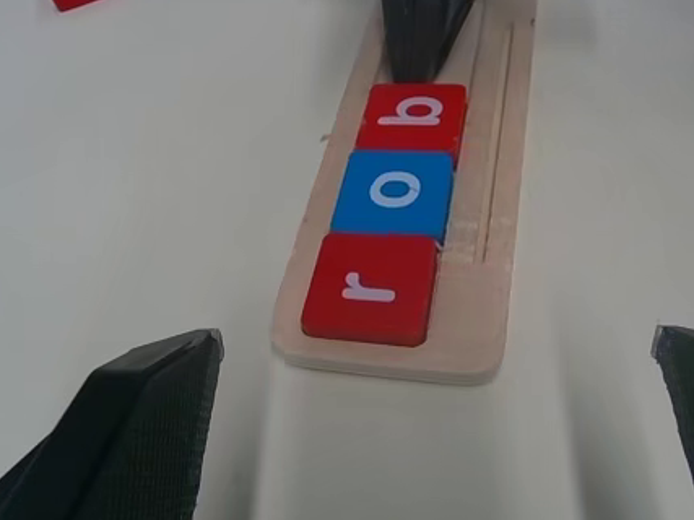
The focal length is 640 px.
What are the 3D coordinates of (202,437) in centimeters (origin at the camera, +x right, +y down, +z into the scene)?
(-2.1, 2.7, 9.6)

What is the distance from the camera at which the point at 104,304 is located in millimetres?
181

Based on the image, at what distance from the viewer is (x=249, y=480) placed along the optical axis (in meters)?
0.144

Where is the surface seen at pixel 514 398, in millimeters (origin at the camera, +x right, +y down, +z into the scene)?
(39, 32, 145)

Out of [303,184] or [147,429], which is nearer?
[147,429]

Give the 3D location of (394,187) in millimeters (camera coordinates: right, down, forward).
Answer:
(12, -19, 169)

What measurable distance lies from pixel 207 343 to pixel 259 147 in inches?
4.67

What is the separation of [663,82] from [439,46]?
0.072 meters

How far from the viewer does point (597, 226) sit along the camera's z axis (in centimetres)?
17.1

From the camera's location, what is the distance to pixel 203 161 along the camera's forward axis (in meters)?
0.209

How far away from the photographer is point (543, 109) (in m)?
0.200

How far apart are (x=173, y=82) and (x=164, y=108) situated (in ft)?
0.045

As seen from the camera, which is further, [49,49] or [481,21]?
[49,49]

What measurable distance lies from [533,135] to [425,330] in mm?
81

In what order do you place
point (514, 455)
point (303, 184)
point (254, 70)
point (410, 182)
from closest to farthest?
point (514, 455)
point (410, 182)
point (303, 184)
point (254, 70)

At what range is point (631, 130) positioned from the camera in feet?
0.621

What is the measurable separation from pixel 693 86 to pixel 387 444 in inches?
5.81

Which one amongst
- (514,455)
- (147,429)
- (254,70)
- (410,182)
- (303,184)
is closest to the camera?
(147,429)

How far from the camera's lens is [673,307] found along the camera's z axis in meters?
0.152

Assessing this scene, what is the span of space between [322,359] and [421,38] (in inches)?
4.21

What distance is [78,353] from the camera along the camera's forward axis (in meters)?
0.173

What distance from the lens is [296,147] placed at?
0.206 meters

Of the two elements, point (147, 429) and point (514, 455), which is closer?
point (147, 429)
